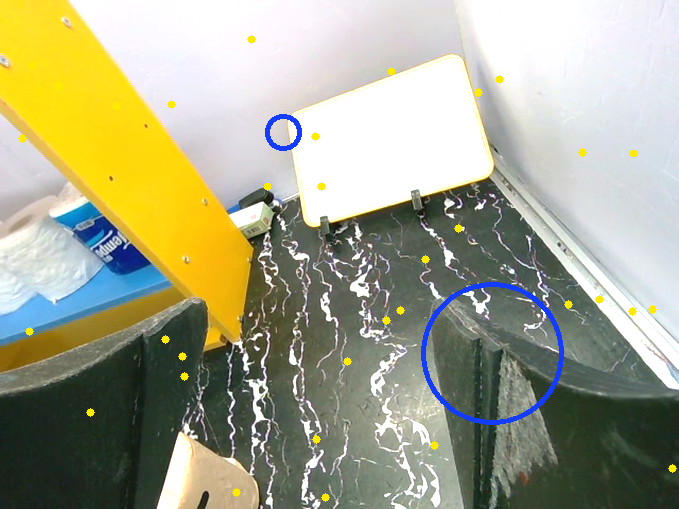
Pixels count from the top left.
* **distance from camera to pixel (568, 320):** 0.428 m.
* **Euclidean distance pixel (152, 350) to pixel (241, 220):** 0.677 m.
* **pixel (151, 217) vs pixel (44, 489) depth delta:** 0.429 m.
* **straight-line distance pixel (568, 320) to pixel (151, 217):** 0.479 m.
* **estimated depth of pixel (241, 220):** 0.758 m.
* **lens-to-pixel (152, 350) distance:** 0.101 m.
